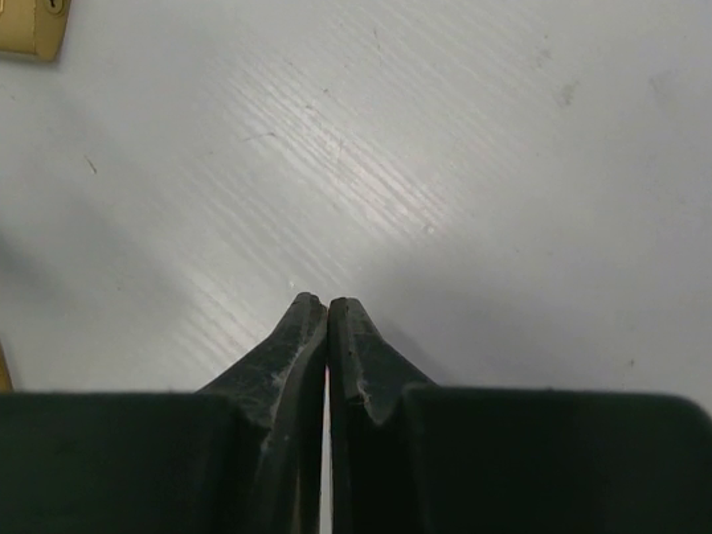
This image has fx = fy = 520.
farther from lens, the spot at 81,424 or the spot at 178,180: the spot at 178,180
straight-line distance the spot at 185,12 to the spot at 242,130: 0.053 m
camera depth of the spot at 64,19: 0.199 m
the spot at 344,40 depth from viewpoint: 0.190 m
